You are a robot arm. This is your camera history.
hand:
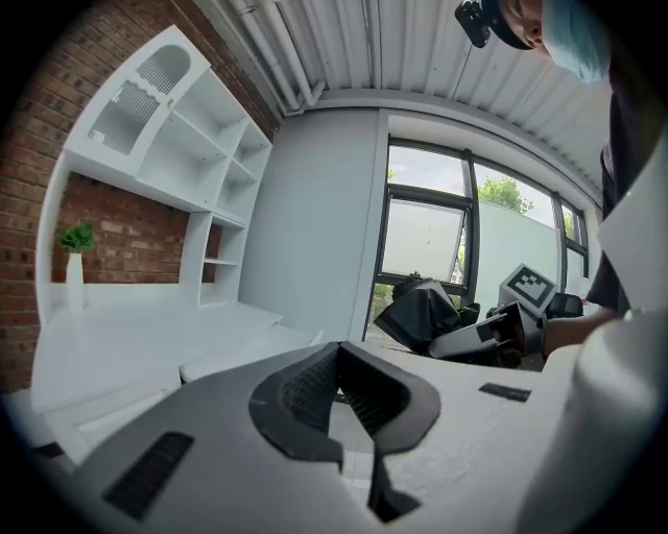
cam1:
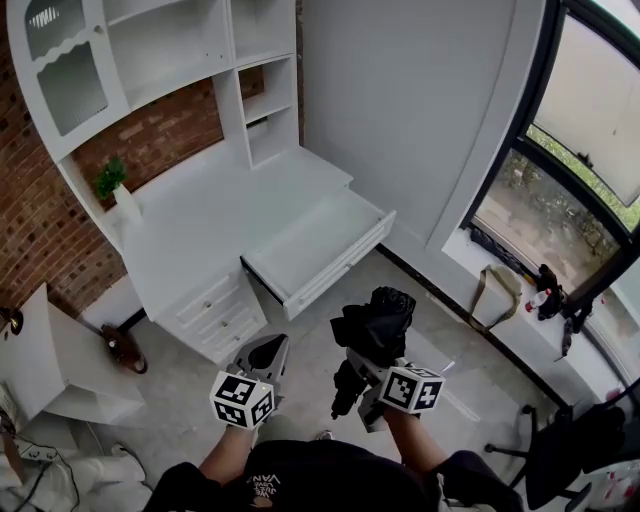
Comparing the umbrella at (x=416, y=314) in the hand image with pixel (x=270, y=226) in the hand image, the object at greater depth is pixel (x=270, y=226) in the hand image.
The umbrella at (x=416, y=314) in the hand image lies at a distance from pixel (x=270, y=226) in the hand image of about 135 centimeters.
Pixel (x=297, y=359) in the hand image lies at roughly 8 centimeters from the camera.
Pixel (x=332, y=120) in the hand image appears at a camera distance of 129 centimeters.
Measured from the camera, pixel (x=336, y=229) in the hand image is 120 centimeters away.
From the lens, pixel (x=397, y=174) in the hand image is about 149 centimeters away.
